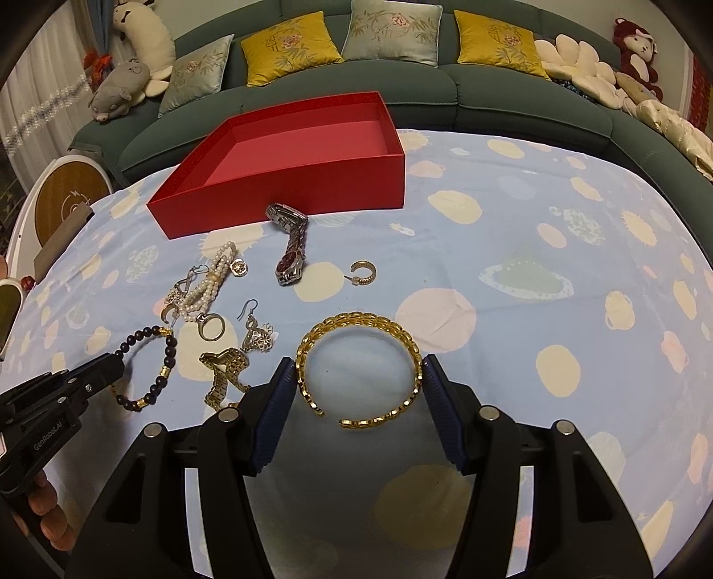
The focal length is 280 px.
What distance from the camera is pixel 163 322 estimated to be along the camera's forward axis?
174 mm

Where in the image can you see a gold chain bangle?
[356,322]

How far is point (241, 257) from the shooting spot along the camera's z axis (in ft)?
0.669

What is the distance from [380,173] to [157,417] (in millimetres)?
234

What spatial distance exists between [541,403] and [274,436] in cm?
13.4

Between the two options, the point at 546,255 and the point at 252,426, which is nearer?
the point at 252,426

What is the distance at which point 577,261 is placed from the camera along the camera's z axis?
16.8 cm

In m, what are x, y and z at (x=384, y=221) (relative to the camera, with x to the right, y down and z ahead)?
(0.022, -0.053, 0.211)

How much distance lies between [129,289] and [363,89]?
0.807m

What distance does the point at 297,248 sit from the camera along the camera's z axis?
0.194 m

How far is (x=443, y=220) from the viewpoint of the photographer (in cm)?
20.6

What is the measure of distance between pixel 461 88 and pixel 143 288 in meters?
0.932

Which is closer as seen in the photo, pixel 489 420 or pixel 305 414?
pixel 489 420

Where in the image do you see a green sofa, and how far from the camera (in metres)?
(490, 98), 0.629 metres

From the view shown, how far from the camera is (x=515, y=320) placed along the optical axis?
14.8 centimetres

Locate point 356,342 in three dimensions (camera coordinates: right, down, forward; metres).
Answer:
(0.000, 0.030, 0.153)

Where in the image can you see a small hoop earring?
(363,273)

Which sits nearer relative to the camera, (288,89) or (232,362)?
(232,362)

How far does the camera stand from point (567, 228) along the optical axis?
19.1cm

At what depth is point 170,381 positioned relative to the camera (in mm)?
144
